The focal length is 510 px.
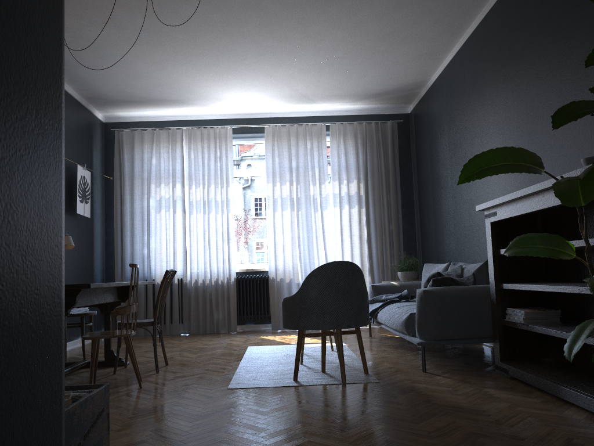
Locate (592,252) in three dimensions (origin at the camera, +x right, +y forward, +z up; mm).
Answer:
(1740, 3027, -127)

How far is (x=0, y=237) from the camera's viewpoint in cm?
116

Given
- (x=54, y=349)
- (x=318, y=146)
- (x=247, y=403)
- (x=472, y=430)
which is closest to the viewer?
(x=54, y=349)

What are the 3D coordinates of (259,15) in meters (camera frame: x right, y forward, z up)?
(-0.33, 4.51, 1.89)

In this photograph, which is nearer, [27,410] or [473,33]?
[27,410]

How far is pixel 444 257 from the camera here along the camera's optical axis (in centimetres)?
597

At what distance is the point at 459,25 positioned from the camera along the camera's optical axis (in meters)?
4.84

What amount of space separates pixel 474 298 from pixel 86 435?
108 inches

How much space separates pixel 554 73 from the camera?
3.45 metres

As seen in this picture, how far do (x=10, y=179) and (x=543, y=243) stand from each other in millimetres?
1488

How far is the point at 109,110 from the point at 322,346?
4.73 meters

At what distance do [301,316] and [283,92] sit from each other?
374 cm

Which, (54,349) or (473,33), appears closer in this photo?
(54,349)

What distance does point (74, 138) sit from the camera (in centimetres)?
614

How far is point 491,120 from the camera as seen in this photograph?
14.8ft

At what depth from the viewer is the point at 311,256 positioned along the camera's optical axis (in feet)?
22.5

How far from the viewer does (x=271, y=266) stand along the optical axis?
22.6 feet

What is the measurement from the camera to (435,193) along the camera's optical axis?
6192 mm

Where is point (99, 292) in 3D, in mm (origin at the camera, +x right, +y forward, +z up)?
(-1532, 3991, -474)

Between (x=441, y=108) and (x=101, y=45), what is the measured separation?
12.0 feet

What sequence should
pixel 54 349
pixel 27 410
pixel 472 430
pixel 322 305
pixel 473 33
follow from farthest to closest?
pixel 473 33, pixel 322 305, pixel 472 430, pixel 54 349, pixel 27 410

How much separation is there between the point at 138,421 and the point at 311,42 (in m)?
3.83

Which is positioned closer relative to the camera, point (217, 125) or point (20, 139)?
point (20, 139)
